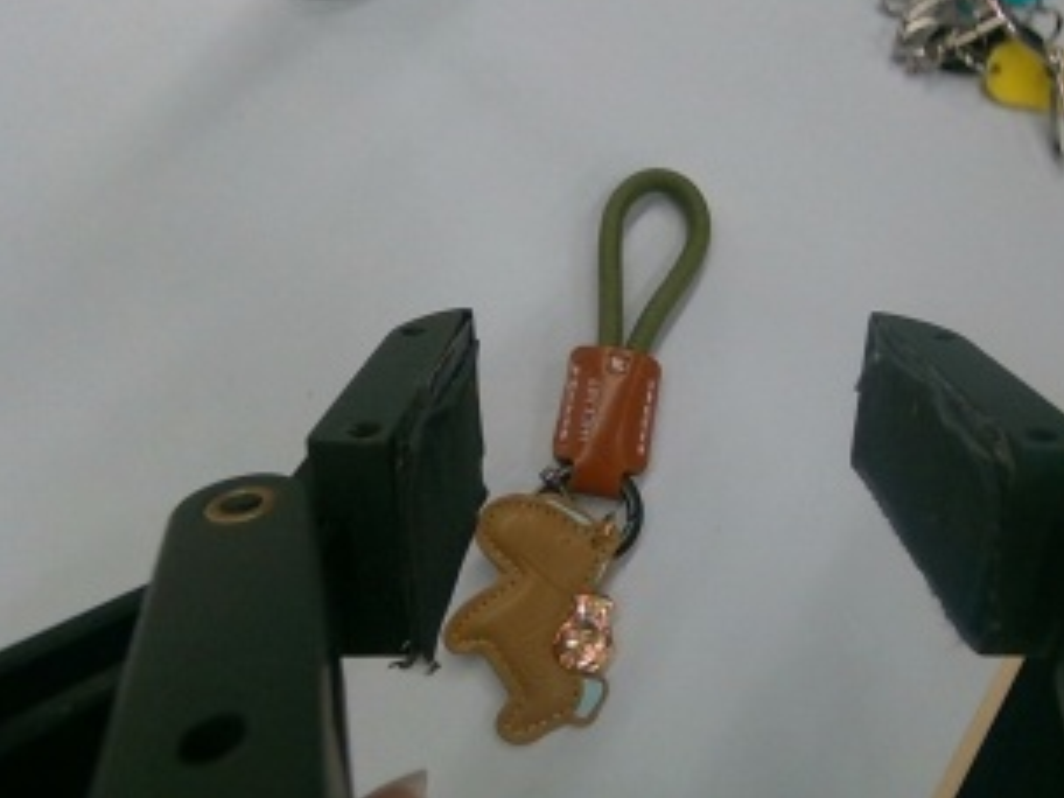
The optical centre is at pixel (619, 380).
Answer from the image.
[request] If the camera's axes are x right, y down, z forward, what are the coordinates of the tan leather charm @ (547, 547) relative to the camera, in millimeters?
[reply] (-17, 41, 184)
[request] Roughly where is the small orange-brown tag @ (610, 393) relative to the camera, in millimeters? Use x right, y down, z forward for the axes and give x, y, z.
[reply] (-2, 4, 202)
